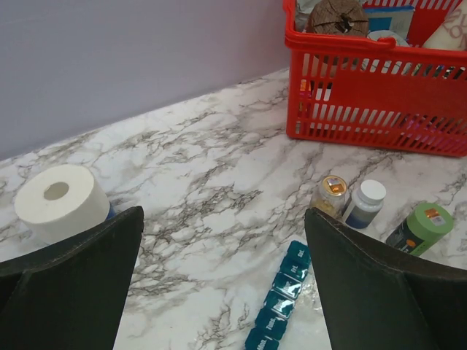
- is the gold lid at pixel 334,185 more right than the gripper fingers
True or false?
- True
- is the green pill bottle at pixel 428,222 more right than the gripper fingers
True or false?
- True
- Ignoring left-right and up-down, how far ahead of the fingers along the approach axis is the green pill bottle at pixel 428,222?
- Approx. 11.7 cm
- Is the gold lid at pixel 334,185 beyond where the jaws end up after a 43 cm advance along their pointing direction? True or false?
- False
